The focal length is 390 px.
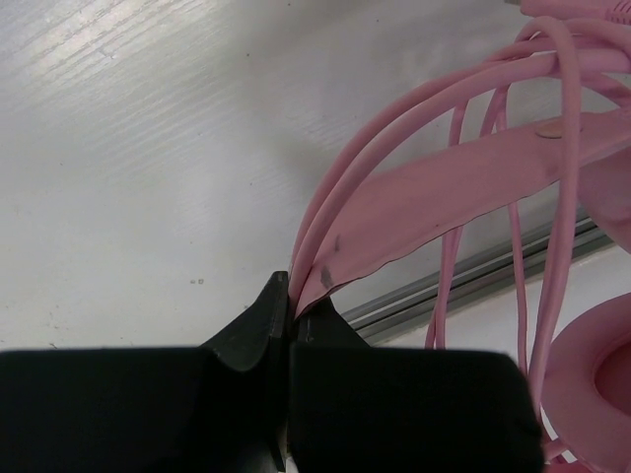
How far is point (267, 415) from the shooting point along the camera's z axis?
0.070 meters

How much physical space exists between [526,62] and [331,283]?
0.077 m

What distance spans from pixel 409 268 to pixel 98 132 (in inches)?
8.18

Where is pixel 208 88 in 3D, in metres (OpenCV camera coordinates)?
(-0.052, -0.073, 0.186)

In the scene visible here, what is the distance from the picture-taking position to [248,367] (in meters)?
0.062

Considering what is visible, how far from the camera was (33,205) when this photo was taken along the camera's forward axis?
20.7 centimetres

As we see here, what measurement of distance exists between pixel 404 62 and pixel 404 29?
0.050ft

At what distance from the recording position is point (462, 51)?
19.2 cm

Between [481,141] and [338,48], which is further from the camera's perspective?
[338,48]

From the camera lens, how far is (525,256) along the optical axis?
0.286 metres

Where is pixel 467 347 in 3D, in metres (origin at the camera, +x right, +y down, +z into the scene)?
(0.131, 0.092, 0.331)

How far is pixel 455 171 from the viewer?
0.367 ft

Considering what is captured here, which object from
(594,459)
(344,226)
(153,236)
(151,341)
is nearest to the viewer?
(344,226)

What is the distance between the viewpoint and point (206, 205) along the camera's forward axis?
223mm

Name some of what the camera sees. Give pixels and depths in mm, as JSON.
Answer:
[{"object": "headband", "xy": [463, 187], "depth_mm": 107}]

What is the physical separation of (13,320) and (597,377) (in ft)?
1.099

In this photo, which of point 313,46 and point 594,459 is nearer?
point 594,459

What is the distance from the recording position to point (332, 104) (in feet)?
0.653
